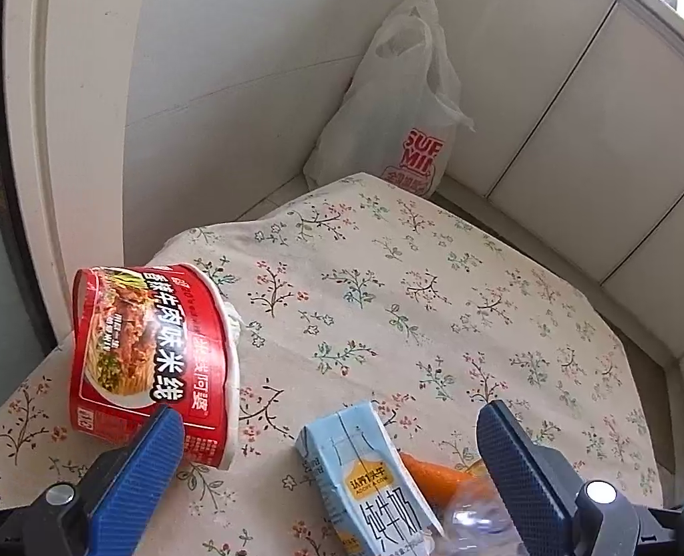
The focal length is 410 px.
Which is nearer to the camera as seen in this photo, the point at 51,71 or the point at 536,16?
the point at 51,71

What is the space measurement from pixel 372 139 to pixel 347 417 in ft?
2.17

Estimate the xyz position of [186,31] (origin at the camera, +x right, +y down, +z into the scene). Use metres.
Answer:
(-0.152, -0.248, 0.338)

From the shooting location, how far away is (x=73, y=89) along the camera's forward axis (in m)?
0.15

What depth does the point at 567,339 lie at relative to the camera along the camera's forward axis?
1.454 ft

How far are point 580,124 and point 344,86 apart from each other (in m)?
0.54

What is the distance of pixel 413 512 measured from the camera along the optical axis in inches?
8.40

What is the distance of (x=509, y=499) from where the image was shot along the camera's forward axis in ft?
0.28

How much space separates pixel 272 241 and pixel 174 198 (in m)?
0.23

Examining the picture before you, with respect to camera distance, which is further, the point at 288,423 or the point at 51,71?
the point at 288,423

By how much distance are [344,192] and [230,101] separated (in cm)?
20.4

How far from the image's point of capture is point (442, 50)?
2.426 ft

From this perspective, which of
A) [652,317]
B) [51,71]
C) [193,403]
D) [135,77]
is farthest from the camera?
[652,317]

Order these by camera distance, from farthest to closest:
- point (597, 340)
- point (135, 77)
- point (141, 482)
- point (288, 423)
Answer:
point (597, 340), point (135, 77), point (288, 423), point (141, 482)

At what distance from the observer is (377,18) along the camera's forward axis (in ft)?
2.33

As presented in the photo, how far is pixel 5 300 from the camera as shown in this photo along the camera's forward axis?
0.650 feet

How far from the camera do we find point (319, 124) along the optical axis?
810mm

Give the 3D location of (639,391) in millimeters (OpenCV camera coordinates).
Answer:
(821, 298, 883)

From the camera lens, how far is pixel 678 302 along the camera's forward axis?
0.86 metres

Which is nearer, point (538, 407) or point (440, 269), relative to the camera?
point (538, 407)

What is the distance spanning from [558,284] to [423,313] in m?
0.27

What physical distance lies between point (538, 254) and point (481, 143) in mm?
340

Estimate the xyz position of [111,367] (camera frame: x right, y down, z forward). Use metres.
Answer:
(-0.106, 0.040, 0.165)
